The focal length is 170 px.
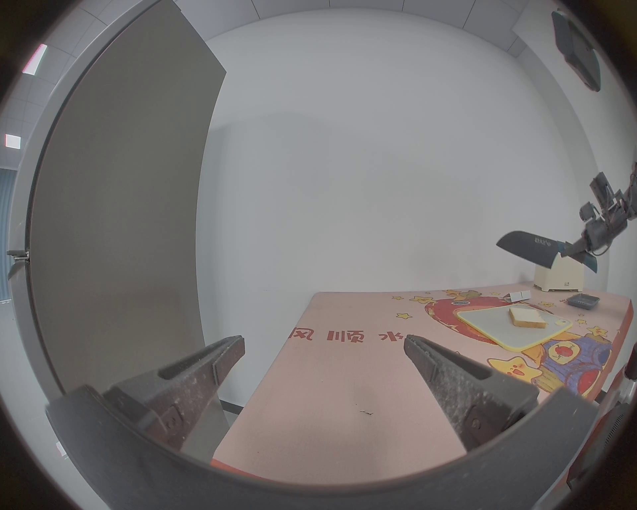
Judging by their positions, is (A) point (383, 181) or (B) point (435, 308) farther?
(A) point (383, 181)

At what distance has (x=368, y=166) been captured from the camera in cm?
57.9

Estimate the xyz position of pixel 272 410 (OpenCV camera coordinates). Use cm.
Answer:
(-4.3, 14.7, 12.6)

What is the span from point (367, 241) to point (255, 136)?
0.618 m

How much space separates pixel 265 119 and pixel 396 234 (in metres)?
0.711

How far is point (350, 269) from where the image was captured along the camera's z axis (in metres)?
0.584

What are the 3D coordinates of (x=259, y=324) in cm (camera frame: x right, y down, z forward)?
(-22.3, 26.8, 61.2)

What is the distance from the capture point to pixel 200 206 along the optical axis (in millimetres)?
638

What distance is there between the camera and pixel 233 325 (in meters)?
0.624

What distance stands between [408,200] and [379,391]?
595mm

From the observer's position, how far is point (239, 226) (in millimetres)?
621

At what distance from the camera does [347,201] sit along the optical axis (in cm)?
58.7

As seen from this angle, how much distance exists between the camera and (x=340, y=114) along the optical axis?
58.1 centimetres

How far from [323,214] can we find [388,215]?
0.228m

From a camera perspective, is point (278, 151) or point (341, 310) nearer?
point (341, 310)

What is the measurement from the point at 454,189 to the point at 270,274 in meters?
0.778

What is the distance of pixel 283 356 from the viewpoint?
22.0 cm

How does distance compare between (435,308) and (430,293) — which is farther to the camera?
(430,293)

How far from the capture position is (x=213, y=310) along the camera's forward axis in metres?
0.633

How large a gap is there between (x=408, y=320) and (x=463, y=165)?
689mm

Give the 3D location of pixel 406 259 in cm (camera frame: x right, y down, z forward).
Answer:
(30.6, 2.0, 56.6)
